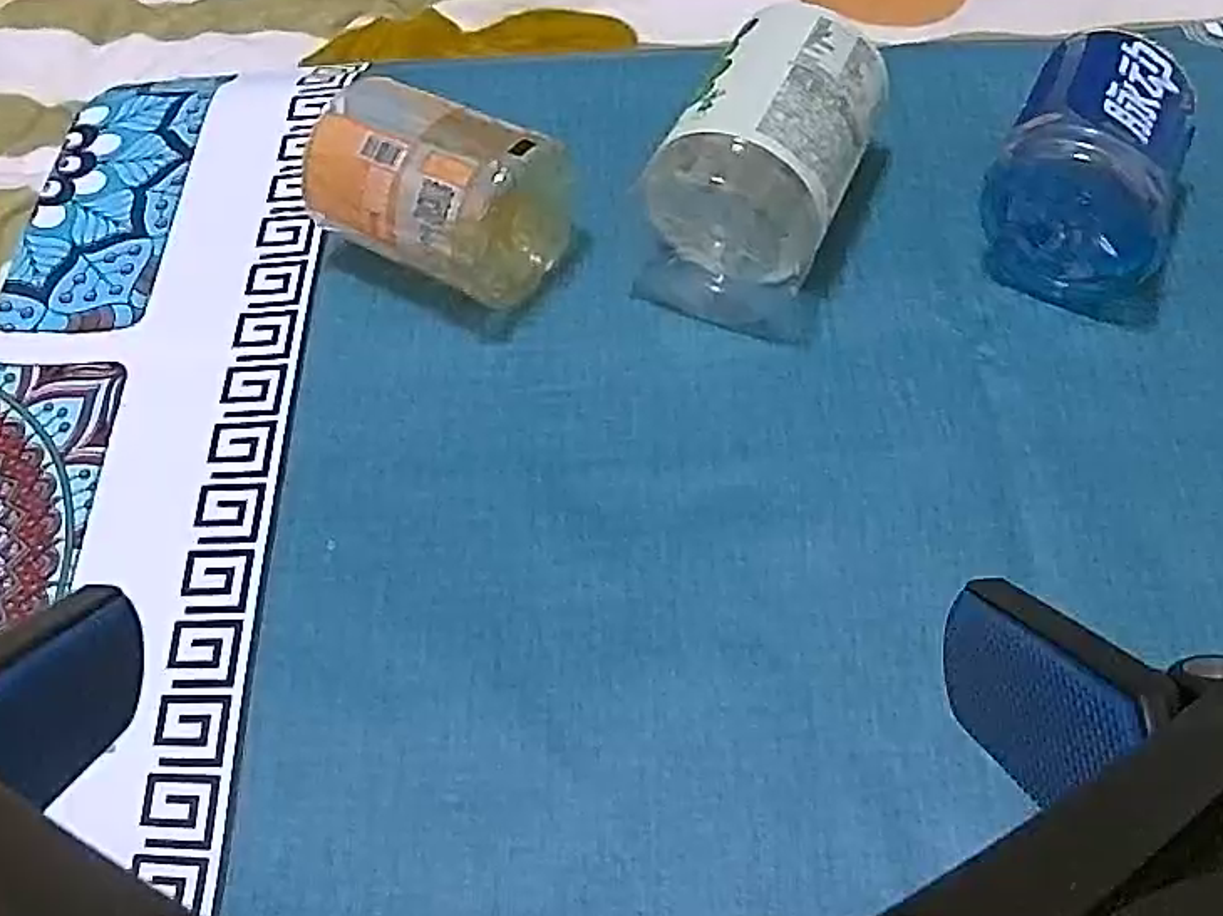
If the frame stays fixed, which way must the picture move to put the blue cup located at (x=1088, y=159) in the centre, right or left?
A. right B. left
B
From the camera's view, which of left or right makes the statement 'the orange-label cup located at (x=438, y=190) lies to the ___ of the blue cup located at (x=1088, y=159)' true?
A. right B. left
B
